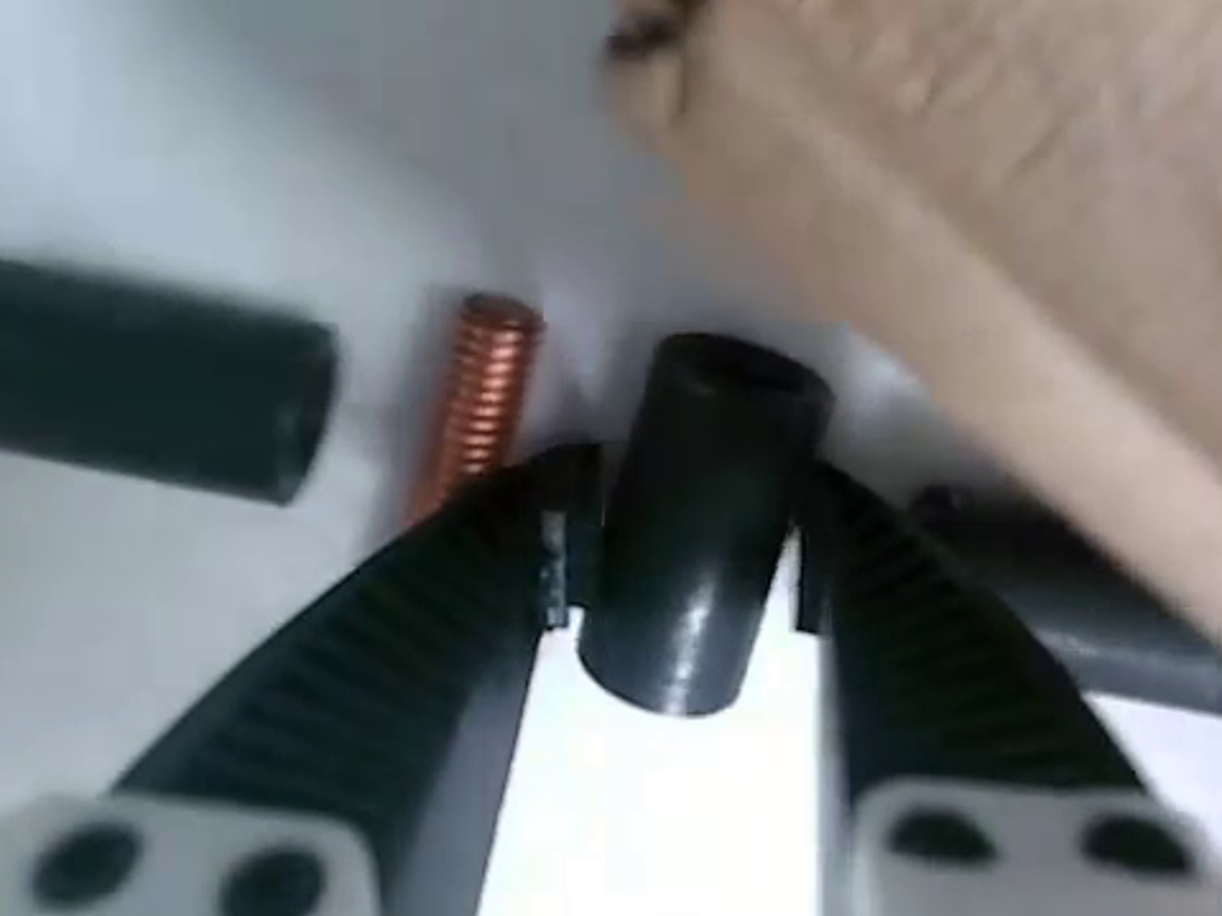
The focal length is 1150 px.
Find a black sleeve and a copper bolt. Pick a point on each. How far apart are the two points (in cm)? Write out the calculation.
Black sleeve: at (713, 424), depth ≈ 10.3 cm
Copper bolt: at (468, 394), depth ≈ 10.6 cm
Difference in the image plane ≈ 2.3 cm
Depth difference = 10.6 − 10.3 = 0.3 cm
Straight-line distance = √(difference in the image plane² + depth difference²) = √(2.3² + 0.3²) = 2.3 cm
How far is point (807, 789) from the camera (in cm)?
12.5
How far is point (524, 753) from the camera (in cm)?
12.2
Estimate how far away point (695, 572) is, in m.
0.106
